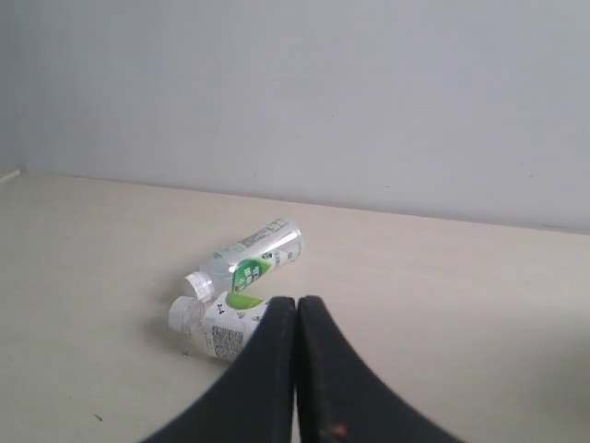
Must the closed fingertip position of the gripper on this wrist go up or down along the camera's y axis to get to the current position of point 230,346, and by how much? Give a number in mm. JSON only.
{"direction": "down", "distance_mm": 118}

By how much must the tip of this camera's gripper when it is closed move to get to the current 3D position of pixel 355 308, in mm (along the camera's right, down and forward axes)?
(78, 100, 450)

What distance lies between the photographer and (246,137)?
0.820 meters

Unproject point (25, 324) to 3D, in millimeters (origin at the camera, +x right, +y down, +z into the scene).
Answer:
(-339, 153, 579)

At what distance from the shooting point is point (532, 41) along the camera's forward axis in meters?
0.609

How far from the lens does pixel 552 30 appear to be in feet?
1.951

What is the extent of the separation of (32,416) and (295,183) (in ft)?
1.723

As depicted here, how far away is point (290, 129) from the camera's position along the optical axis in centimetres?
78.4

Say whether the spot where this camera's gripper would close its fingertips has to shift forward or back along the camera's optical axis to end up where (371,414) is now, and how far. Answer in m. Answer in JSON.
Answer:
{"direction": "back", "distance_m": 0.053}

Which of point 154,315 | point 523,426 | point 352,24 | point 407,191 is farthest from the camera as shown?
point 407,191

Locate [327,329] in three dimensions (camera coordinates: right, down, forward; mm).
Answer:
(7, 27, 97)

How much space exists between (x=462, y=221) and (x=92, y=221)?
0.639 m

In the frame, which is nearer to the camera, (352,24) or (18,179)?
(352,24)

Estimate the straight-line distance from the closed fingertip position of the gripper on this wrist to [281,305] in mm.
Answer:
14

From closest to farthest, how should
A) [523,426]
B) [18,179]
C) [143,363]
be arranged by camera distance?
[523,426]
[143,363]
[18,179]

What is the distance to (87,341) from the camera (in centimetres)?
54.7

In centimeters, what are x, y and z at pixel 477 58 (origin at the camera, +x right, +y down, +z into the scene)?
(25.7, -20.1, 63.9)

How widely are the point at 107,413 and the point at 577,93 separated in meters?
0.693

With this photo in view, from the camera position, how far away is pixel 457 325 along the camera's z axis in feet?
1.762

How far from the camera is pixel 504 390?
17.90 inches

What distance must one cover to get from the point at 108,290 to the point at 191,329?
19.3 centimetres

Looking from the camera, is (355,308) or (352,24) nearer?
(355,308)

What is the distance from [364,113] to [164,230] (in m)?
0.384

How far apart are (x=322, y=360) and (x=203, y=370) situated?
0.452 m

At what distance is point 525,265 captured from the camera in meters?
0.631

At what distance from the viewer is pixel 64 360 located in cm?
52.2

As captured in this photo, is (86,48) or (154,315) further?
(86,48)
